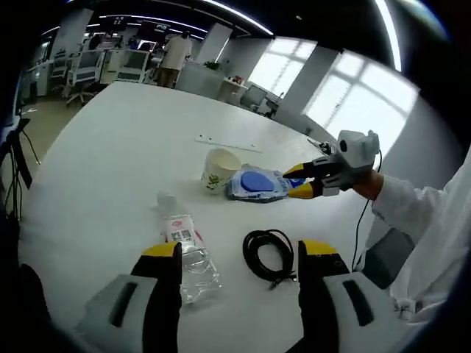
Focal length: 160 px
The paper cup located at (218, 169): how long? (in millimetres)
91 mm

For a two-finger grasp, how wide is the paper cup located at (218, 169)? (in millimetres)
59 mm

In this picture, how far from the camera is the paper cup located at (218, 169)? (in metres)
0.285 m

